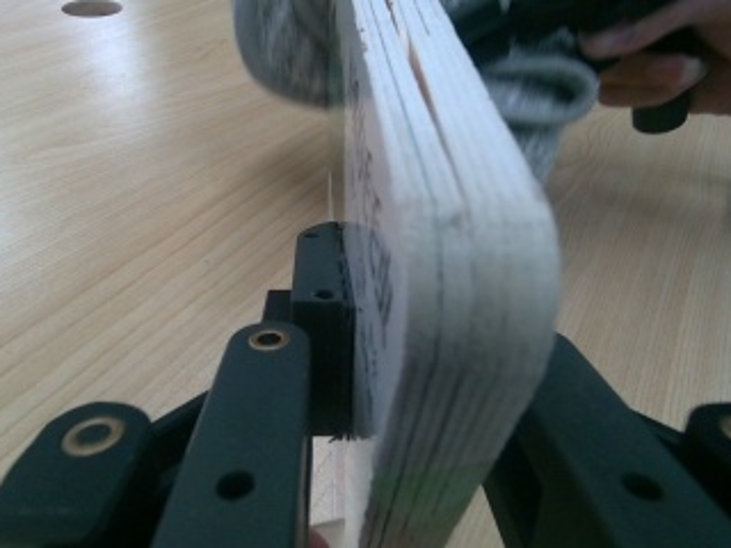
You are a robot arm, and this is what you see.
What distance is the spot at pixel x=298, y=126 from the camera at?
A: 6.6 inches
B: 12.0 inches
=> B
How far from the camera would you say the spot at pixel x=44, y=160 is?
A: 22.7 inches
B: 9.8 inches
C: 14.9 inches
=> B
Find the distance between the spot at pixel x=563, y=412 and the camera.
A: 4.3 inches
B: 1.4 inches
C: 2.5 inches
D: 7.5 inches
=> C
What's the distance to the spot at pixel x=542, y=113 from the camera position?
A: 3.1 inches
B: 11.9 inches
C: 7.6 inches
D: 4.8 inches
=> C
Which one is closer up, the spot at pixel x=325, y=126 or the spot at pixel x=574, y=99?
A: the spot at pixel x=574, y=99
B: the spot at pixel x=325, y=126
=> A
